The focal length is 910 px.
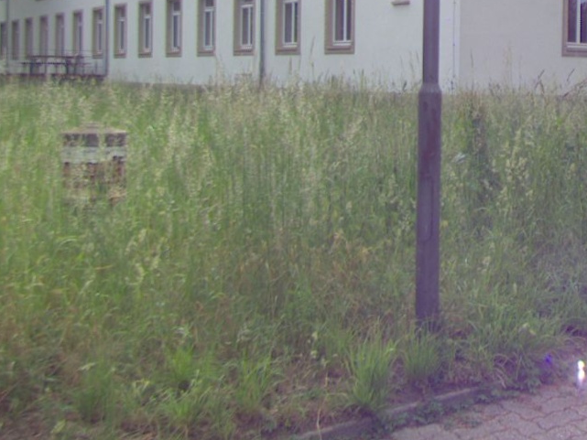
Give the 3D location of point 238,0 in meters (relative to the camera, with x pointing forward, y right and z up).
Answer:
(30.32, -1.80, 6.97)

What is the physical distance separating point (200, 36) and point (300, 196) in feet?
95.5

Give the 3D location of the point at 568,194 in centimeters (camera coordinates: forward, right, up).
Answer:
(607, 188, 15)

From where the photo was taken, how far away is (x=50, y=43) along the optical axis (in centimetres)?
4881

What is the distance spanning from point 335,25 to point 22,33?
32769 mm

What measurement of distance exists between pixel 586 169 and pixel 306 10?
2145cm

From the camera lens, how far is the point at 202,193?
506 cm

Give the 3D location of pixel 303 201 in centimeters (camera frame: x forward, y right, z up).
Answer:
(502, 6, 10)

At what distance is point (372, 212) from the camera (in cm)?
527

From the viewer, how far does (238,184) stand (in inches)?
186

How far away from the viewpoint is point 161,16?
3581 cm

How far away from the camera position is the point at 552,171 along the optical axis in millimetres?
5386

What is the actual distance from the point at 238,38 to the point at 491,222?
2492 centimetres

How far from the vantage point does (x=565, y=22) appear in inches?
858

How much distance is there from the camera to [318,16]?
25.7m

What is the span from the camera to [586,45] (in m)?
22.3

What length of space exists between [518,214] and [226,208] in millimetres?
1913
